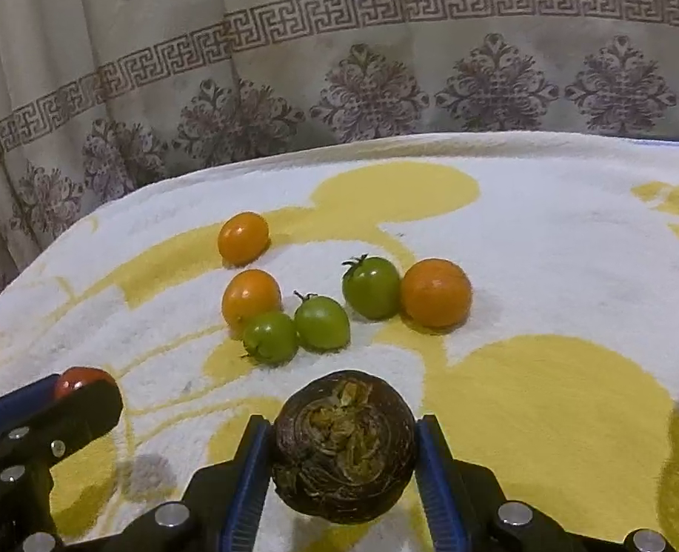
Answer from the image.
- the spot at (47, 401) camera range: 5 inches
- distance from camera to the spot at (387, 356): 9 inches
- depth at the spot at (41, 441): 4 inches
- closer to camera (the spot at (236, 84) vs the spot at (58, 334)): The spot at (58, 334)
- the spot at (257, 390) distance from viewpoint: 9 inches
- range to the spot at (663, 519): 5 inches
- point-to-point distance the spot at (47, 401)–the spot at (236, 84): 19 inches
